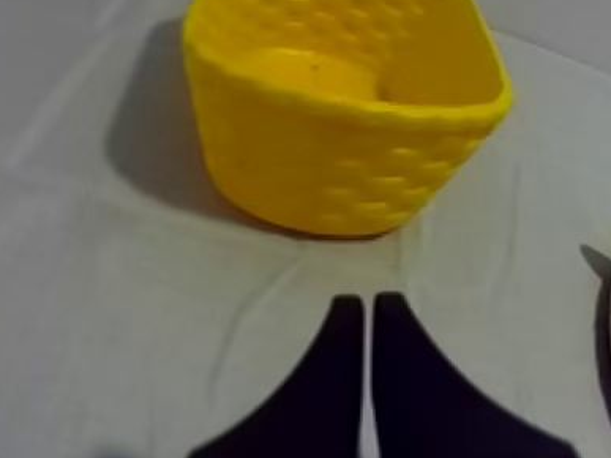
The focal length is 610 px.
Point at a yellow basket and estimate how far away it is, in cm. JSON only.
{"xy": [299, 135], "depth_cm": 30.0}
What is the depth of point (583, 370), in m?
0.362
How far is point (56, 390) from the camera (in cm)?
25.9
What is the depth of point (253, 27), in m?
0.459
